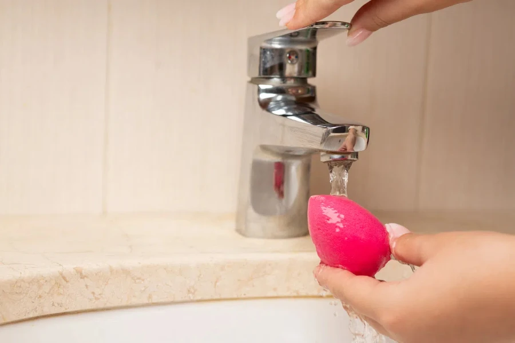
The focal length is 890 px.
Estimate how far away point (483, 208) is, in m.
0.78
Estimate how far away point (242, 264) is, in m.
0.58
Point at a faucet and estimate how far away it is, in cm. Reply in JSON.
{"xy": [288, 132], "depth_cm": 60.1}
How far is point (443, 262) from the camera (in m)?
0.45
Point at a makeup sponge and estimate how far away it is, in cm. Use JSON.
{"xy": [347, 235], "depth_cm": 48.8}
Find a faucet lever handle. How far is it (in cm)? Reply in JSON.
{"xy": [289, 51], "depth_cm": 60.8}
